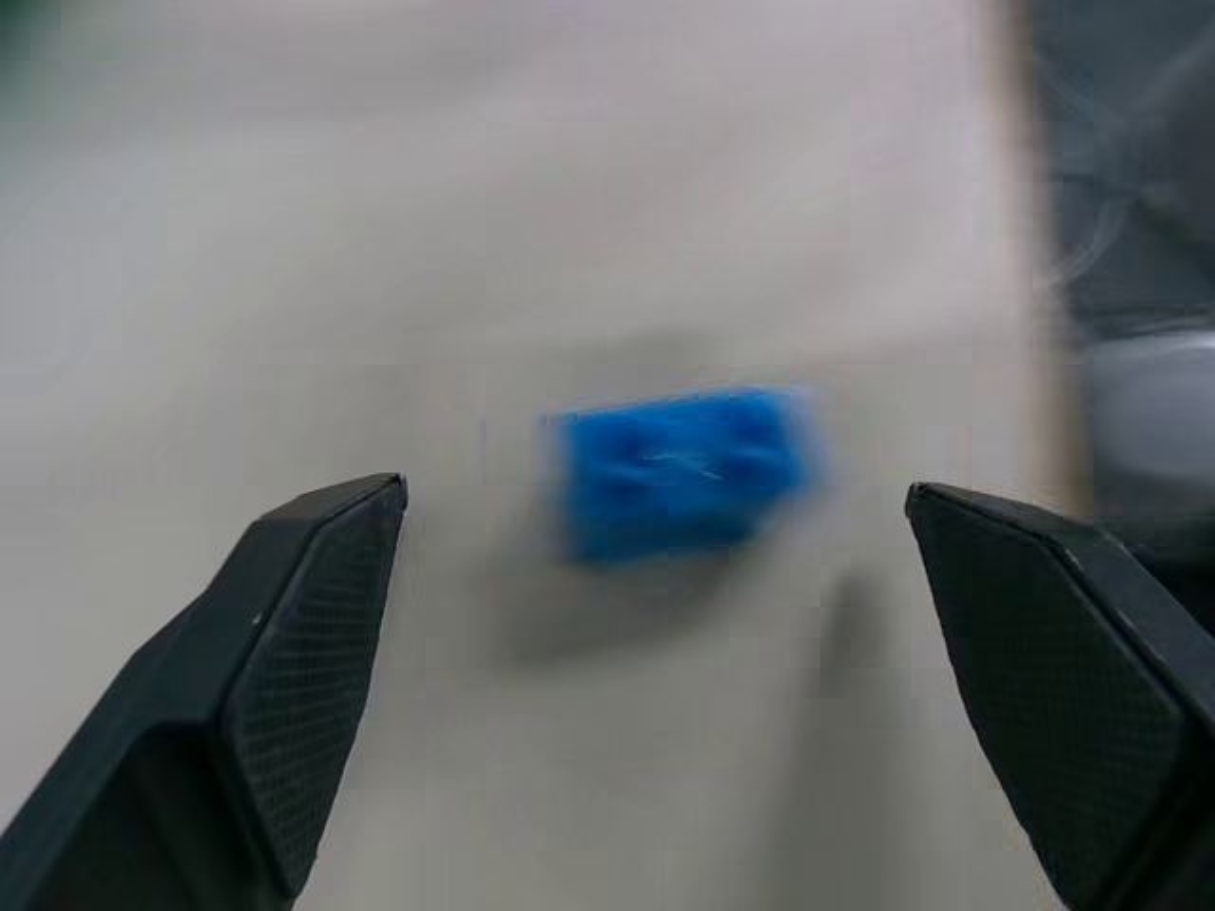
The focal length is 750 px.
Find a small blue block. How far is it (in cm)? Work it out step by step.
Pixel: (669, 475)
Opposite edges: (564, 491), (801, 457)
Apparent size = √((801 − 564)² + (491 − 457)²) = 239 px
Real size ≈ 3.2 cm
Depth = focal length × real size ÷ apparent size = 750 × 3.2 ÷ 239 = 10.0 cm
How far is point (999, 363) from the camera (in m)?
0.137
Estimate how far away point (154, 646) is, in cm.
6.1
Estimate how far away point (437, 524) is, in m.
0.112
